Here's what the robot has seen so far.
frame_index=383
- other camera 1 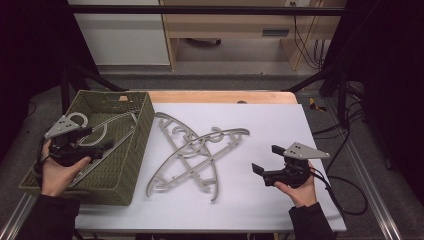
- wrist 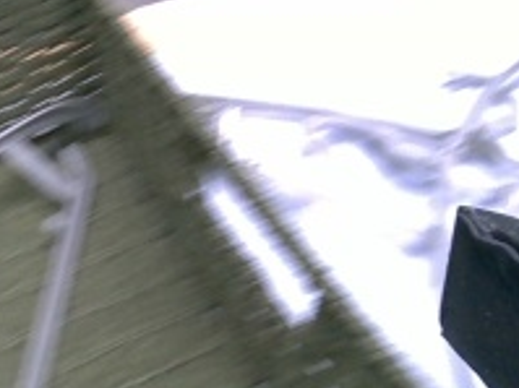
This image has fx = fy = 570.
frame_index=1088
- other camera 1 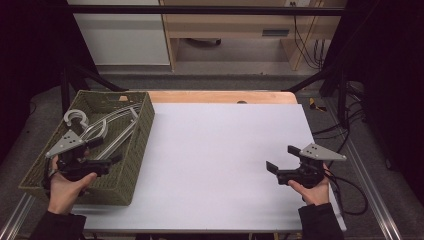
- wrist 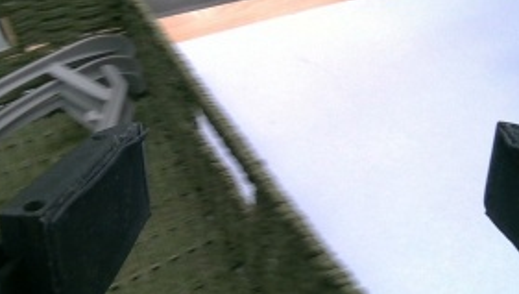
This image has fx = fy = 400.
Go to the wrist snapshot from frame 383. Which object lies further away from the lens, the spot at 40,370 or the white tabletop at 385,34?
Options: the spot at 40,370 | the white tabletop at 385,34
the white tabletop at 385,34
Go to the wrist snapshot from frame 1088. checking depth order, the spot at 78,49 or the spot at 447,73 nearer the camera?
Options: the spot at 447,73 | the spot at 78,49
the spot at 78,49
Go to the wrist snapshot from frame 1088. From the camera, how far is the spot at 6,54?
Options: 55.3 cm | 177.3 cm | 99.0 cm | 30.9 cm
30.9 cm
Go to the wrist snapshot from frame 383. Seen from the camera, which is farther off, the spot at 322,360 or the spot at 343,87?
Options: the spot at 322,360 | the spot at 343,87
the spot at 343,87
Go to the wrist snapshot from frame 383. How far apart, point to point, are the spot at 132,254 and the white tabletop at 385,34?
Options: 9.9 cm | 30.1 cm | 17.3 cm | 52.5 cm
30.1 cm
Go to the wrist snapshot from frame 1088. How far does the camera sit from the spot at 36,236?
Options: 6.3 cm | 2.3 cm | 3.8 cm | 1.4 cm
6.3 cm
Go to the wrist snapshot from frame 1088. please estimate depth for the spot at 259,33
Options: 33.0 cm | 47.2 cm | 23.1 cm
47.2 cm
